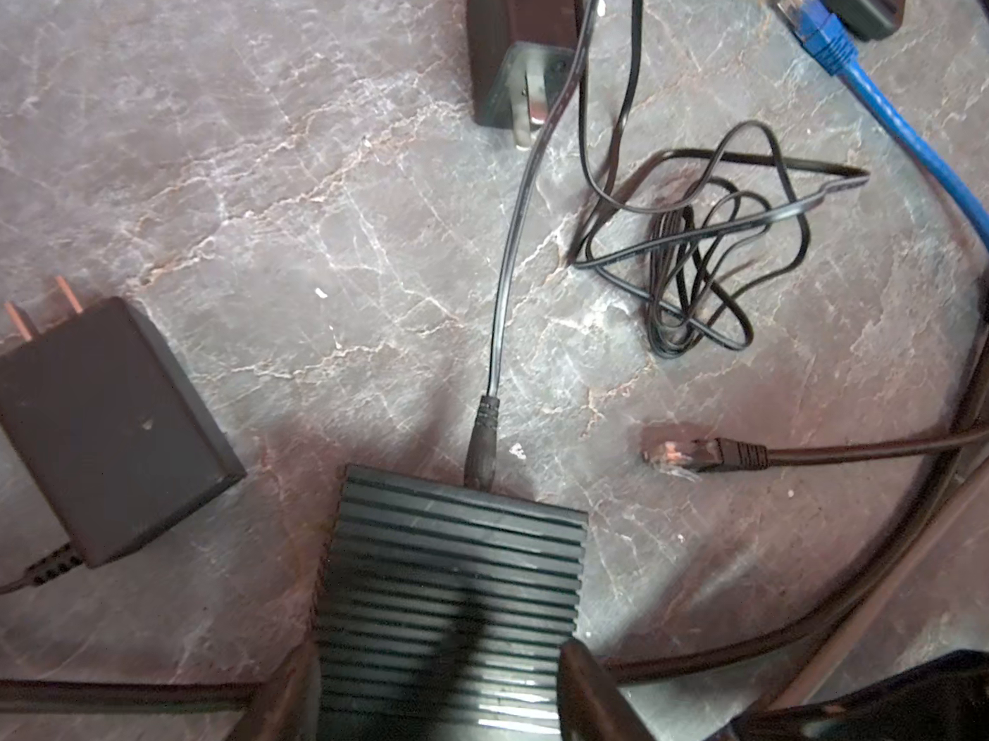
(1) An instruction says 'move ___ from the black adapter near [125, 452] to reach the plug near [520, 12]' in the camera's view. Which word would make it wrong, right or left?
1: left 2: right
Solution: 1
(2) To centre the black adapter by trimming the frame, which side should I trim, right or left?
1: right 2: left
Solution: 1
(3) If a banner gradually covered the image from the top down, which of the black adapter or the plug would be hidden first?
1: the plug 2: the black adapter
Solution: 1
